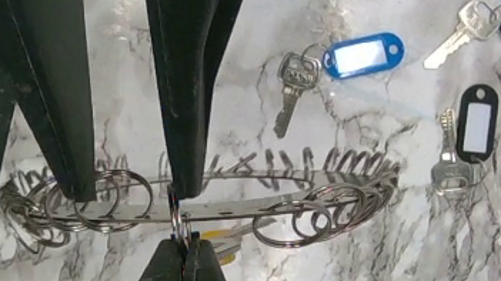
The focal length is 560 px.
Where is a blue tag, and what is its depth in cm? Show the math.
Pixel: (370, 53)
Edges: (323, 64), (402, 47)
Size in pixels = sqrt((402 - 323)**2 + (64 - 47)**2) = 81 px
Real size ~ 4.9 cm
Distance = focal length * real size / size in pixels = 560 * 4.9 / 81 = 33.9 cm
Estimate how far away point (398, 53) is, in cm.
33.9
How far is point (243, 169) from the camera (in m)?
0.356
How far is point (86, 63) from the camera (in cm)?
14.1
